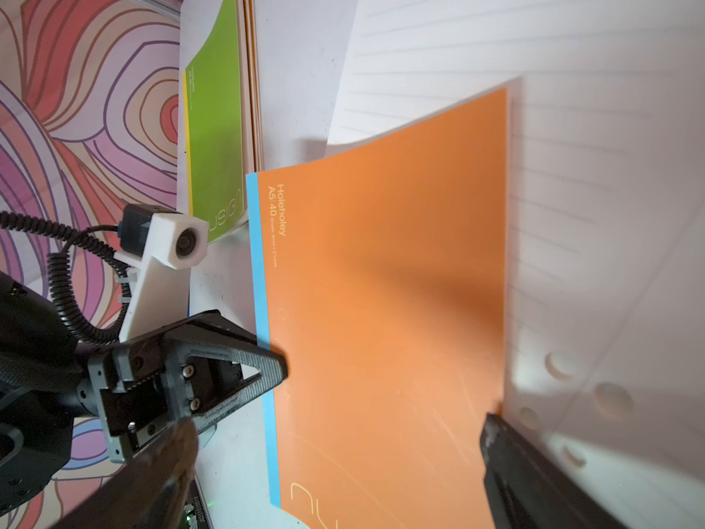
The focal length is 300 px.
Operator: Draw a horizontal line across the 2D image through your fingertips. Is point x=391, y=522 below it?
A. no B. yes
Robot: B
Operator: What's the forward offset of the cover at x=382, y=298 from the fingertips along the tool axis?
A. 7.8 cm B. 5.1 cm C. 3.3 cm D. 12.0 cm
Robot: B
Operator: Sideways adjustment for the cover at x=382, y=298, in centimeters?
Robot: 1.6 cm right.
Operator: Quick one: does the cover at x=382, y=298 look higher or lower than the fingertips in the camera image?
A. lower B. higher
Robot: B
